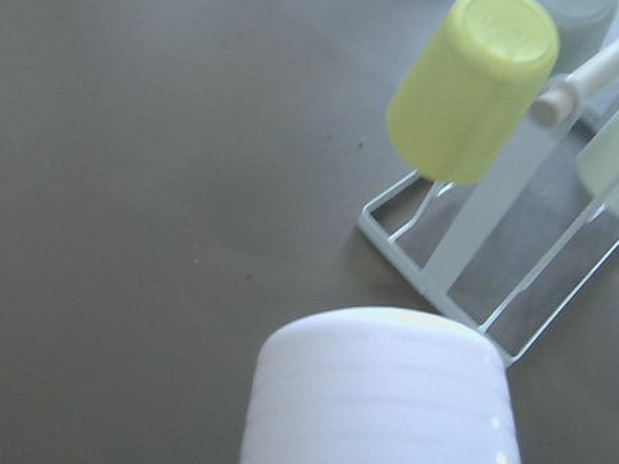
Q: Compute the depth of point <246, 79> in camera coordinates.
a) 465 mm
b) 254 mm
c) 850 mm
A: a) 465 mm
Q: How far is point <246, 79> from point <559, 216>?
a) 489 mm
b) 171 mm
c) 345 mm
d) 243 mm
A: d) 243 mm
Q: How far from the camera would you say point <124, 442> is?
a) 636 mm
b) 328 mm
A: b) 328 mm
